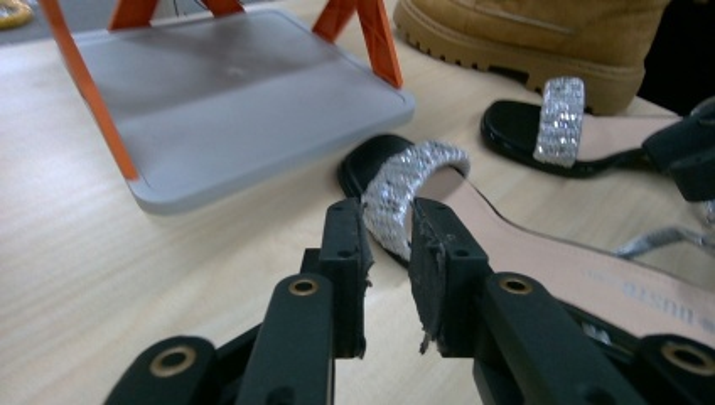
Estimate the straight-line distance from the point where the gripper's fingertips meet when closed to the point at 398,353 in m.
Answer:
0.102

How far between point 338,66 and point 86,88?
0.221 metres

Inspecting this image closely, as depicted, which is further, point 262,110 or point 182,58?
point 182,58

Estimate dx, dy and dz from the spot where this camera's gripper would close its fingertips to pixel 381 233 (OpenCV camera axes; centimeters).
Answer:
(0.5, 1.1, 10.3)

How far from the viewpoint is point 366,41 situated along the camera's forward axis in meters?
0.353

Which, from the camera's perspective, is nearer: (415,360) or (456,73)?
(415,360)

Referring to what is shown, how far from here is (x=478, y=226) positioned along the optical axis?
0.249 m

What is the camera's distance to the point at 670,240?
0.272m

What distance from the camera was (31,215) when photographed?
0.217 m

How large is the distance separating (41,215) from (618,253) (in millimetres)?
373

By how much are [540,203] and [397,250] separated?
13.8 cm

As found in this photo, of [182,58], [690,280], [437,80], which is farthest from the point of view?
[437,80]

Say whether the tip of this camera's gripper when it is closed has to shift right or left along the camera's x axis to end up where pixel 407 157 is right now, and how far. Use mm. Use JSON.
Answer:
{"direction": "right", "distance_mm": 22}

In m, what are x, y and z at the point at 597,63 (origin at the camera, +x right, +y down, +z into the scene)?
(0.236, -0.137, 0.357)

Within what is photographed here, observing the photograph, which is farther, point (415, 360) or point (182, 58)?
point (182, 58)

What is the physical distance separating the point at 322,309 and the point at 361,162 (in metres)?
0.208

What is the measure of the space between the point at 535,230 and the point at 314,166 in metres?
0.167

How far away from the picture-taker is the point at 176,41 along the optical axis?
1.175 ft

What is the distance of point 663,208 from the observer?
11.72 inches

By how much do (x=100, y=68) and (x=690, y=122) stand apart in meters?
0.433

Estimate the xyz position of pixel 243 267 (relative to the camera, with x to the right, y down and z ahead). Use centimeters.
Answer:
(-6.5, 3.7, 21.0)

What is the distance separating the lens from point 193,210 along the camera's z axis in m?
0.232

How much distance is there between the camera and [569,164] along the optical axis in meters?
0.301

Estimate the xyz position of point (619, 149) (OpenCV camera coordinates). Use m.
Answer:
(0.232, -0.048, 0.322)

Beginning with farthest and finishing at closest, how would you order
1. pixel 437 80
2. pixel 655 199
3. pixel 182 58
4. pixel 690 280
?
pixel 437 80 → pixel 182 58 → pixel 655 199 → pixel 690 280

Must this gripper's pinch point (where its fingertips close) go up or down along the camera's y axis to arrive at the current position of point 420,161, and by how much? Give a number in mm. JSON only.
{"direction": "up", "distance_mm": 34}

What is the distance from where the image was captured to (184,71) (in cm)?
32.5
